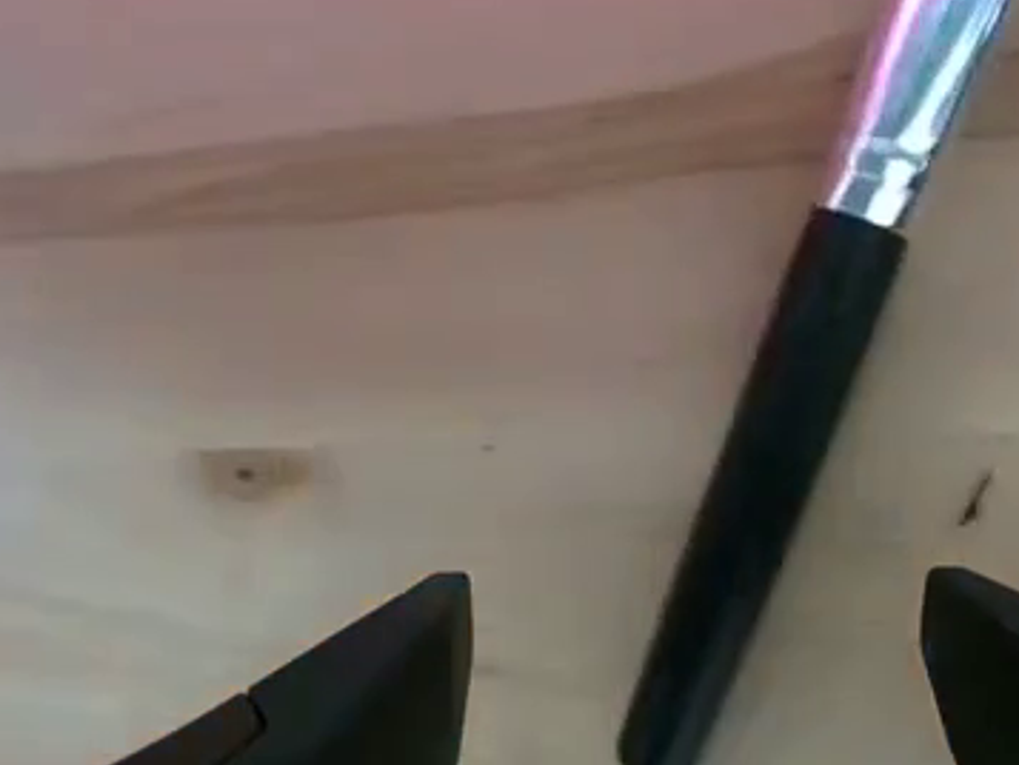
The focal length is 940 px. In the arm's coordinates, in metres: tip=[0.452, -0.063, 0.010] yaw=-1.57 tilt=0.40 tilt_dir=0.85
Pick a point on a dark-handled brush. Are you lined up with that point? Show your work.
Dark-handled brush: pixel (792, 469)
Spot straight below the gripper: (731, 604)
Error right in the image ≈ 0.007 m
Error up in the image ≈ 0.017 m
Image right, in the arm's axes = (cos(yaw), sin(yaw)) = (cos(-1.57), sin(-1.57)) = (0.001, -1.000)
Image up, in the arm's axes = (-sin(yaw), cos(yaw)) = (1.000, 0.001)
Move = error right × image right + error up × image up = 0.007 × (0.001, -1.000) + 0.017 × (1.000, 0.001) = (0.017, -0.007) m
Goal = tip + move = (0.452, -0.063) + (0.017, -0.007) = (0.469, -0.070) m
Distance to move = √(0.017² + (-0.007)²) = 0.018 m
Lined up (within 0.02 m)? 0.018 < 0.02, so yes
